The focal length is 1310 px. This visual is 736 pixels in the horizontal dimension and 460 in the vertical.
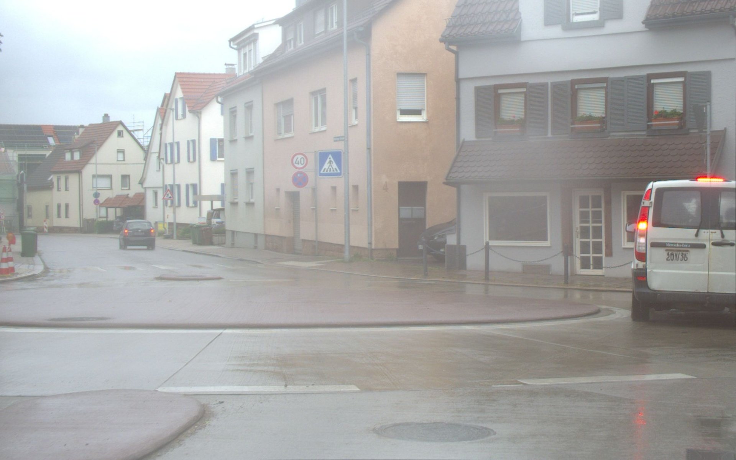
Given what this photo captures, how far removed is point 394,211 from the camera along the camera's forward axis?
3846 centimetres

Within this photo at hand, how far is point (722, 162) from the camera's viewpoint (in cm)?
2619

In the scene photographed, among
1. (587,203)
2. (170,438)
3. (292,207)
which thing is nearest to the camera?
(170,438)

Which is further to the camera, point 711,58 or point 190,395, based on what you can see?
point 711,58

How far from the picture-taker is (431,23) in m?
38.6

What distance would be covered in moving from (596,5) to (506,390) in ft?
66.5

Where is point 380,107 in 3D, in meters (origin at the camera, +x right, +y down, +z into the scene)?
(0.43, -3.43, 38.41)

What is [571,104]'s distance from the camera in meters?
30.0

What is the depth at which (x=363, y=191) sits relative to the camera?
133ft

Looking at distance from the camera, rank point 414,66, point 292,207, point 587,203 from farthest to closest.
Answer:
point 292,207, point 414,66, point 587,203

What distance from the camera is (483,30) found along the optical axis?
1223 inches

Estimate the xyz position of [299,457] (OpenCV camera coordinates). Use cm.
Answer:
(-40, 141, 805)

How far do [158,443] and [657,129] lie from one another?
880 inches

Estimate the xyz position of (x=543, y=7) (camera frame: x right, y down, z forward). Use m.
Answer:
(4.11, -4.99, 30.29)

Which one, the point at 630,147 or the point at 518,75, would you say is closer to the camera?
the point at 630,147

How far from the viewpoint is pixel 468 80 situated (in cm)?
3163

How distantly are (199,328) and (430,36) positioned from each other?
25007 mm

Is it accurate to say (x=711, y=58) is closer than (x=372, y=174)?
Yes

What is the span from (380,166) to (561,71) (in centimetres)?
952

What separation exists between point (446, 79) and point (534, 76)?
8364 mm

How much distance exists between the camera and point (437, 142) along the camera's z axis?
3873 centimetres

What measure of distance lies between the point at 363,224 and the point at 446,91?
194 inches

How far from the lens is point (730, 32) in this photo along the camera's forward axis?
27583 mm
